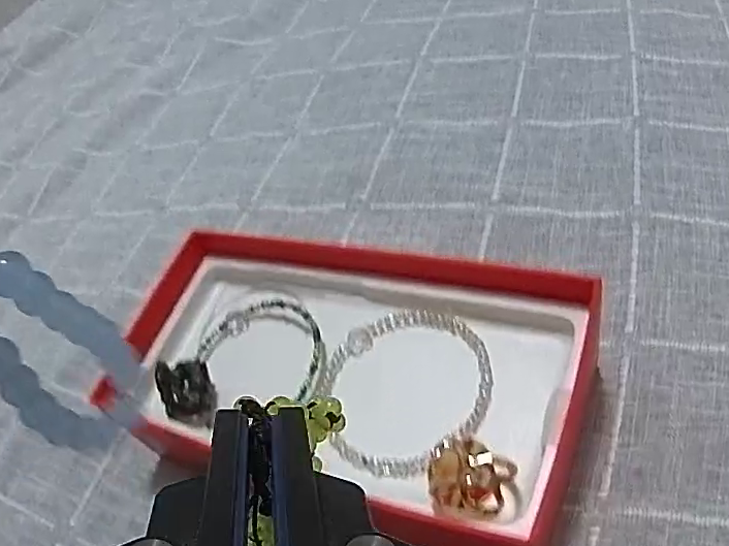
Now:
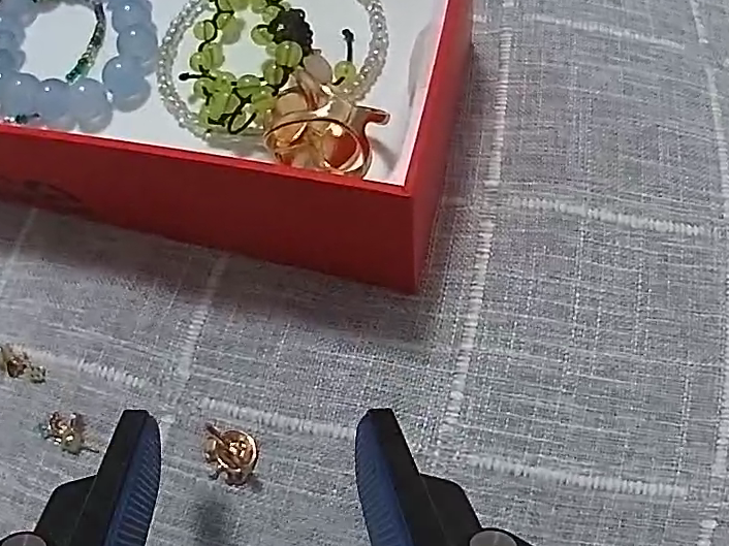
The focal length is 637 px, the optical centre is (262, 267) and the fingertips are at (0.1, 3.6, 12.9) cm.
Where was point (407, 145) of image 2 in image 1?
[535, 495]
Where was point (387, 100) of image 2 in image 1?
[523, 451]
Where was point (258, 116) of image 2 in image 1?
[424, 468]
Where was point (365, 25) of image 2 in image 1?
[512, 382]
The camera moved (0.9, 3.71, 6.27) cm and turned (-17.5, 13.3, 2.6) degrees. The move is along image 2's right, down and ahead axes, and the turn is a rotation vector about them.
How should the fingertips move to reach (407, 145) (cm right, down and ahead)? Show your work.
In image 1: (535, 495)
Lens distortion: too large to triangulate
Depth: about 14.4 cm
Right of the camera: about 3.4 cm
Down from the camera: about -2.9 cm
From the fingertips = (right, down, depth) - fingertips = (3.4, -2.9, 14.4) - (0.1, 3.6, 12.9) = (3.3, -6.5, 1.5) cm
Is that point where the fingertips would close? no
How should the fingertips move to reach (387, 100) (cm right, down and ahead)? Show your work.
In image 1: (523, 451)
Lens distortion: too large to triangulate
Depth: about 15.3 cm
Right of the camera: about 3.1 cm
Down from the camera: about -4.2 cm
From the fingertips = (right, down, depth) - fingertips = (3.1, -4.2, 15.3) - (0.1, 3.6, 12.9) = (3.0, -7.8, 2.4) cm
Is that point where the fingertips would close? no
